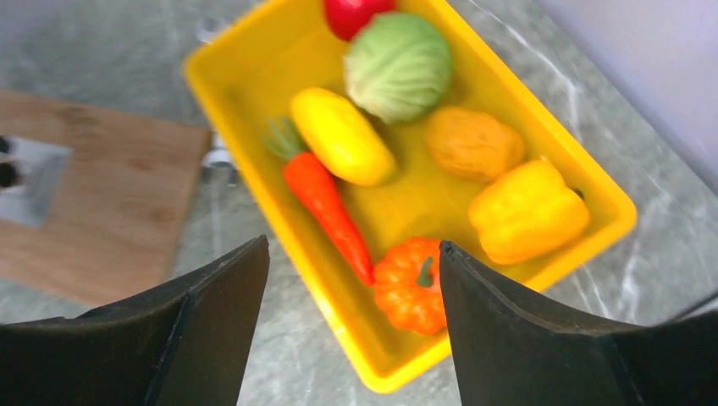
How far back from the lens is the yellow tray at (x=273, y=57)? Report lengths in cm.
Estimated at 41.5 centimetres.
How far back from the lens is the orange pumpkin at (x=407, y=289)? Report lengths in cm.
Estimated at 29.7 centimetres.
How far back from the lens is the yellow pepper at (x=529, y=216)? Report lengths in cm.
Estimated at 28.0 centimetres.
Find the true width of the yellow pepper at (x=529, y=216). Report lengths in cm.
About 7.7 centimetres.
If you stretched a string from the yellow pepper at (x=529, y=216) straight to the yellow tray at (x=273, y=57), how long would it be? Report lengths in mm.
My estimate is 319 millimetres.
